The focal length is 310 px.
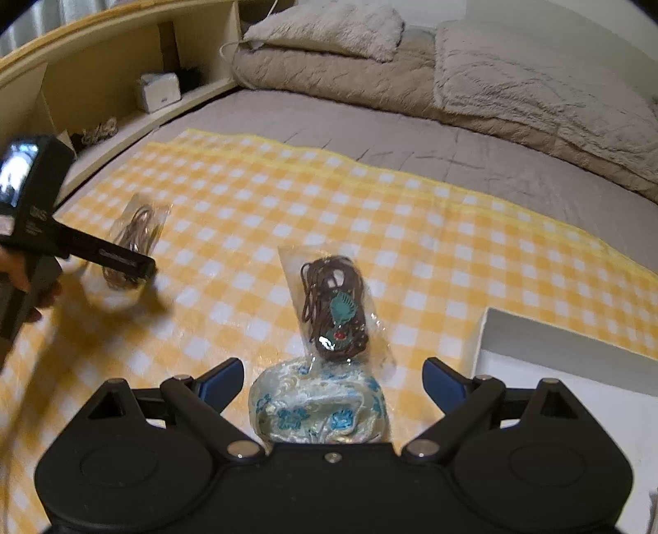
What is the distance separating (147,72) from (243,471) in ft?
3.282

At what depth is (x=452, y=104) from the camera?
51.9cm

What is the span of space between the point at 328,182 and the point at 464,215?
0.586 feet

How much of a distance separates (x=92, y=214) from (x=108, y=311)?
20.5 cm

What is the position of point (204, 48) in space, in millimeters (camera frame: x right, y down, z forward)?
(-382, -683, 621)

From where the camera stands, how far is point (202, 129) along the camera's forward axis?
1.635 feet

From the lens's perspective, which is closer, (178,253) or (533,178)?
(178,253)

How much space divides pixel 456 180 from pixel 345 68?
0.411m

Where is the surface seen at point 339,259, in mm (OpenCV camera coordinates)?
(3, -25, 298)

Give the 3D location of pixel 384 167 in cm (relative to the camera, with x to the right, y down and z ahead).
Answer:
(6.9, -17.0, 41.9)

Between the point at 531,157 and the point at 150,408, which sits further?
the point at 531,157

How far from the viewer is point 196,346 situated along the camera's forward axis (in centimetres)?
23.5

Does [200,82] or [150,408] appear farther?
[200,82]

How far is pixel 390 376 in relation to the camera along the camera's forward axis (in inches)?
8.77

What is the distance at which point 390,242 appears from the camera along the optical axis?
1.036 ft

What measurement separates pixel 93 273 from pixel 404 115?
2.079ft

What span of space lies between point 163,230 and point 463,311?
0.337 m

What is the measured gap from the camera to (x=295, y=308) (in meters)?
0.265

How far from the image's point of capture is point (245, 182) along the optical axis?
382mm

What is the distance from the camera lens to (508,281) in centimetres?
27.7

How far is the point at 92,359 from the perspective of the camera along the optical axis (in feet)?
0.681

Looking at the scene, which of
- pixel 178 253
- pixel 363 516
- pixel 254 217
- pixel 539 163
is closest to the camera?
pixel 363 516

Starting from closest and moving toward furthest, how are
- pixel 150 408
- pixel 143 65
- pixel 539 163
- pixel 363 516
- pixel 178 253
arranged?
pixel 363 516, pixel 150 408, pixel 178 253, pixel 539 163, pixel 143 65
